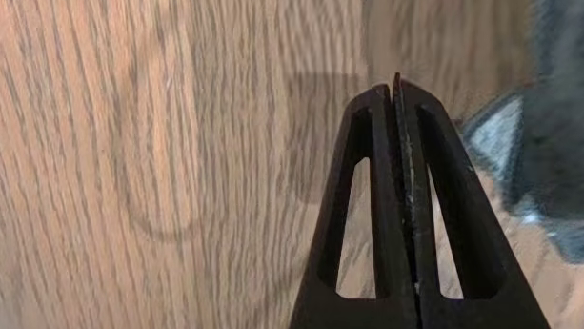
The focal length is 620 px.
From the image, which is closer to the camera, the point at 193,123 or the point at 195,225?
the point at 193,123

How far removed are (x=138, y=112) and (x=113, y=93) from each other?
0.46 inches

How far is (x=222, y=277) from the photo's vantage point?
0.932 feet

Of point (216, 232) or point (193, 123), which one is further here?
point (216, 232)

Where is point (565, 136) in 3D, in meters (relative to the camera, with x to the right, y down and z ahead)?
(0.060, -0.006, 0.131)

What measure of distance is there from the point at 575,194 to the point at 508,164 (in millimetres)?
58

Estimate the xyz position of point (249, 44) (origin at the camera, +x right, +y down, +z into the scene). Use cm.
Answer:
(-1.5, -4.2, 21.4)

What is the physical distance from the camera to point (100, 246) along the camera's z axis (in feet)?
0.977

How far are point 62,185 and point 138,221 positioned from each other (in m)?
0.037

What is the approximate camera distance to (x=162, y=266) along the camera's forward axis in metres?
0.293

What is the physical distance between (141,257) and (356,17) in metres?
0.161

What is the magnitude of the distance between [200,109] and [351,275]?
0.093m

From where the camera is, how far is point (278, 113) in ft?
0.740

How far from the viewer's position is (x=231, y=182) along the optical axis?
0.251 meters

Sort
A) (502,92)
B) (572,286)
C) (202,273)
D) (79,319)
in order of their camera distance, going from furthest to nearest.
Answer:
1. (79,319)
2. (202,273)
3. (572,286)
4. (502,92)

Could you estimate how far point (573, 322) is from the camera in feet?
0.783

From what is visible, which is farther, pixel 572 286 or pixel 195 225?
pixel 195 225

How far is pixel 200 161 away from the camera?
25.0cm

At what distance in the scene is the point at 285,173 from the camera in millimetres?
240

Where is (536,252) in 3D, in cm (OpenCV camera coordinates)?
(9.1, 3.2, 22.5)

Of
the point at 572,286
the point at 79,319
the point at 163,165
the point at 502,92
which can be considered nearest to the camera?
the point at 502,92

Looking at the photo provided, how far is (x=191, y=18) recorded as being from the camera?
215 mm

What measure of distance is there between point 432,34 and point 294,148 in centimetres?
6.9
